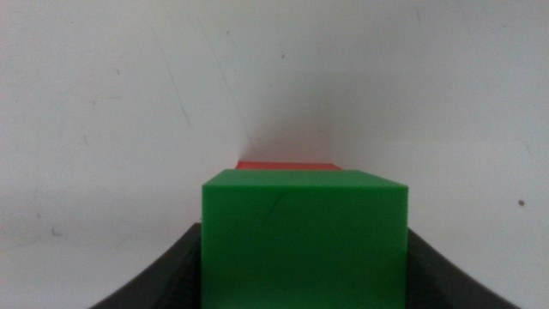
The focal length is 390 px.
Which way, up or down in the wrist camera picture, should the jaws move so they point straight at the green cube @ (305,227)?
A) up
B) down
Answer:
A)
